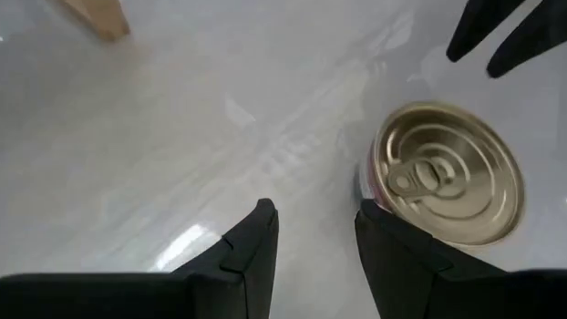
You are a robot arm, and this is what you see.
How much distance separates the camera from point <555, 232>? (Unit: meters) 0.210 m
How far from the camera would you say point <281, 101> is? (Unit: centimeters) 23.0 cm
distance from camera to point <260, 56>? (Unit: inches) 9.8 in
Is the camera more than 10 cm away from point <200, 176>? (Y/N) Y
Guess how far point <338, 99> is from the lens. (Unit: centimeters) 23.8 cm
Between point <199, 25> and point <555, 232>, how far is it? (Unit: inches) 12.7 in
